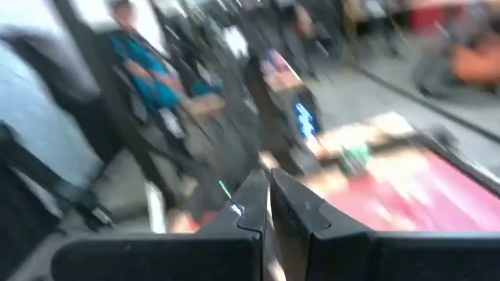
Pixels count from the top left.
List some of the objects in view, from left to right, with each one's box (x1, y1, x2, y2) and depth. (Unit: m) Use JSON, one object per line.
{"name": "green object", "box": [339, 143, 372, 176], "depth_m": 0.567}
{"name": "orange chair", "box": [452, 36, 500, 85], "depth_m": 2.315}

